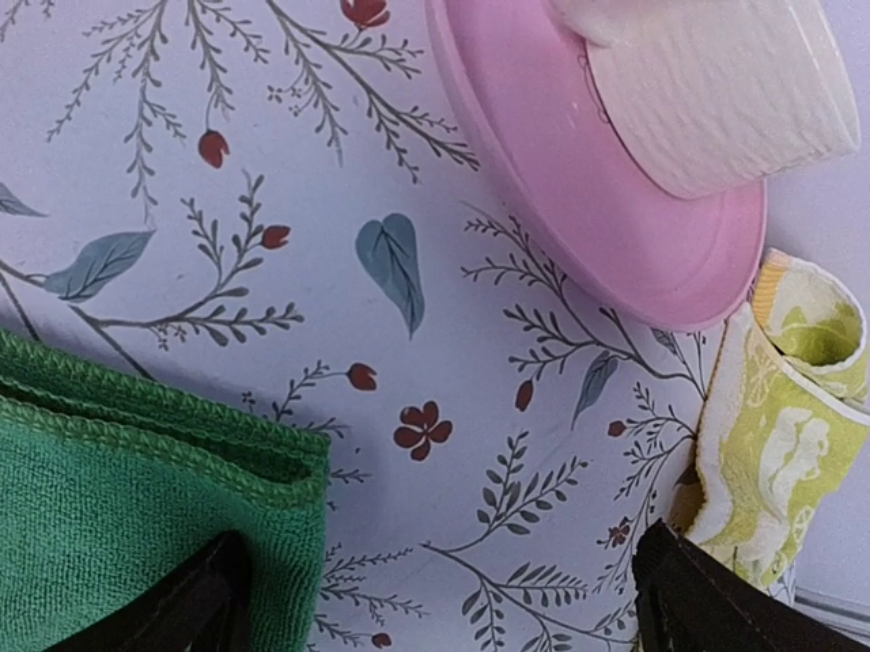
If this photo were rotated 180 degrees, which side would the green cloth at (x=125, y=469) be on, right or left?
Right.
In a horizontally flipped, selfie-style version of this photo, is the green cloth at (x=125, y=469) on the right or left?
Right.
